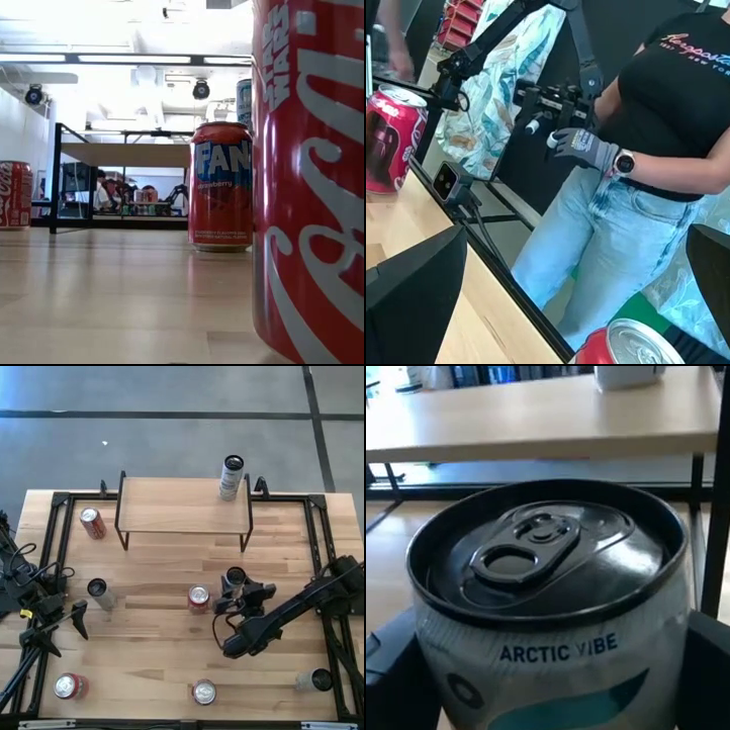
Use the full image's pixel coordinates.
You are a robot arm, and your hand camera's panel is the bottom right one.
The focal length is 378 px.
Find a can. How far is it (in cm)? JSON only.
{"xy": [548, 617], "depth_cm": 6.2}
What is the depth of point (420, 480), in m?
0.572
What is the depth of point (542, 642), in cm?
6.3
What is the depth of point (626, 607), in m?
0.065
